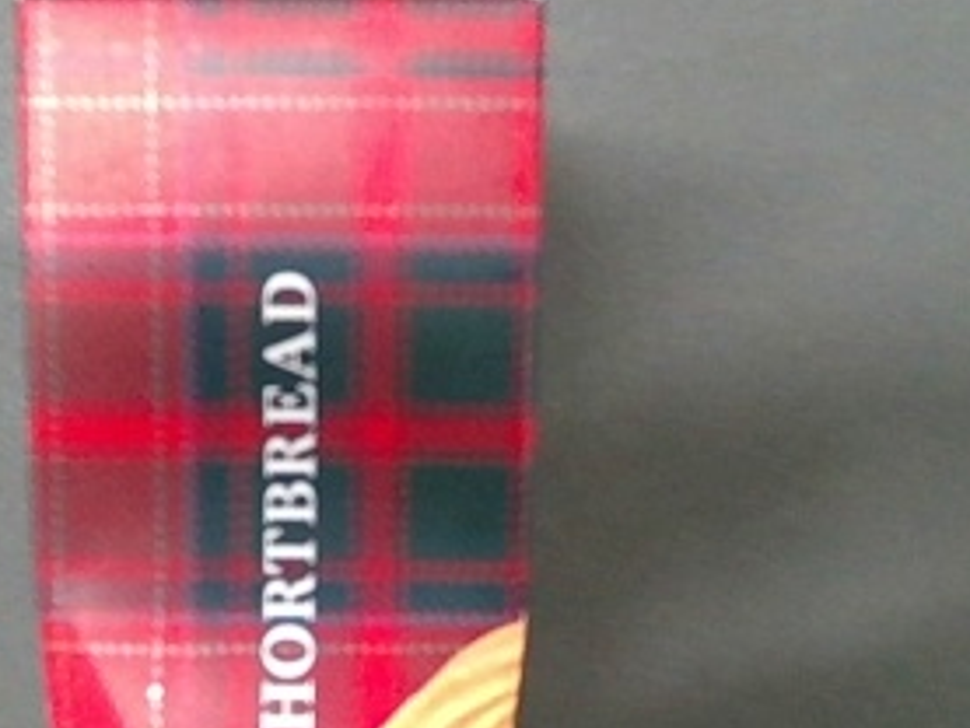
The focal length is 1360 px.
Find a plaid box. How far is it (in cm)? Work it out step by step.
Position in the image: (232, 131)
Opposite edges: (43, 619), (513, 619)
Apparent size = 513 - 43 = 470 px
Actual size: about 3.6 cm
Distance from the camera = focal length * actual size / apparent size = 1360 * 3.6 / 470 = 10.4 cm
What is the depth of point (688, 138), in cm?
20.7
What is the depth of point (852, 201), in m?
0.21
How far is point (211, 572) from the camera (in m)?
0.10
